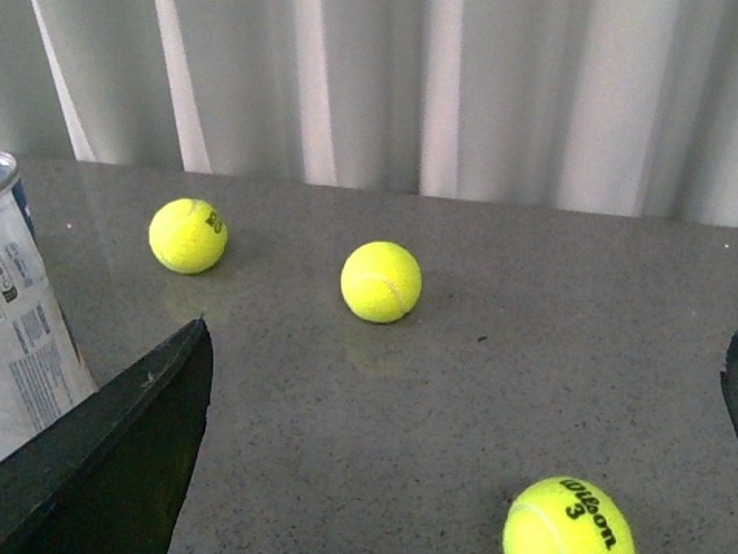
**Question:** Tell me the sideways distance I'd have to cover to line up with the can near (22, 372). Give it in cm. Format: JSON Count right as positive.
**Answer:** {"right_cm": -21.7}

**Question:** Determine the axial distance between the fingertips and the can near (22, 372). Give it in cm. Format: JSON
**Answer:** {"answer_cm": 16.3}

